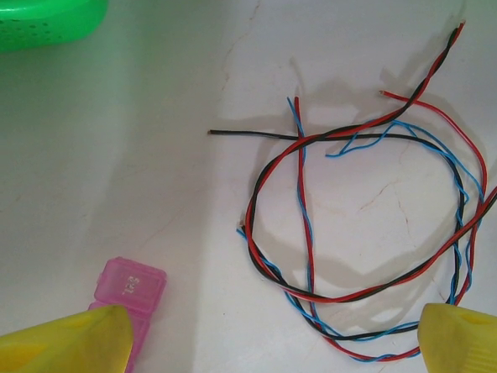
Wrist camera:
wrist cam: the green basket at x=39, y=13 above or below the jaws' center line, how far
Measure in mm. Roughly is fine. 83 mm up
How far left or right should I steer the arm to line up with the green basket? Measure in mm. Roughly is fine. 103 mm left
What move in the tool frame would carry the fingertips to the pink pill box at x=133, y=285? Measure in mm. 91 mm left, 71 mm down and 98 mm forward
